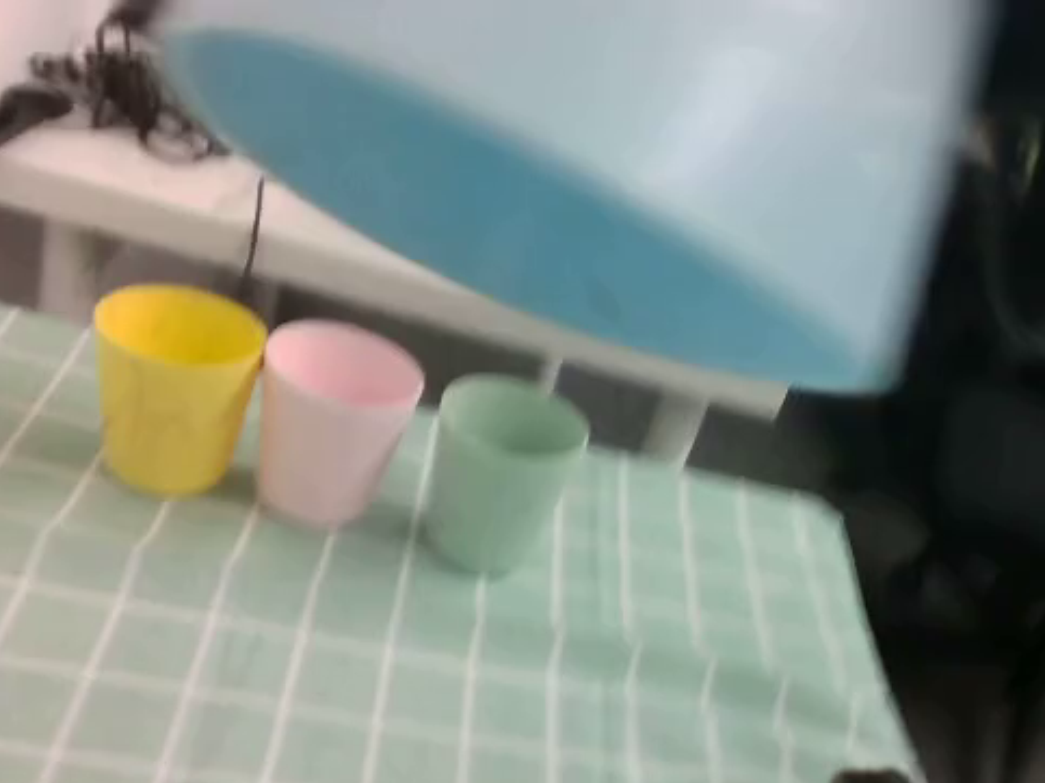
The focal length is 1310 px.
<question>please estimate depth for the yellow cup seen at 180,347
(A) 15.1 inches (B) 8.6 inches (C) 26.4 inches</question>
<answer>C</answer>
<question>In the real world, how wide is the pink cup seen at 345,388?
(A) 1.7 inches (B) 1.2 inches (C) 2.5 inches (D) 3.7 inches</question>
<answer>C</answer>
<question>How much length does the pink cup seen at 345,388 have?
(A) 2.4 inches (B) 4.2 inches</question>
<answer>B</answer>
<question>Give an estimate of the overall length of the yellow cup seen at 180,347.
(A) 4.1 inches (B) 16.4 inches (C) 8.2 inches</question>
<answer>A</answer>
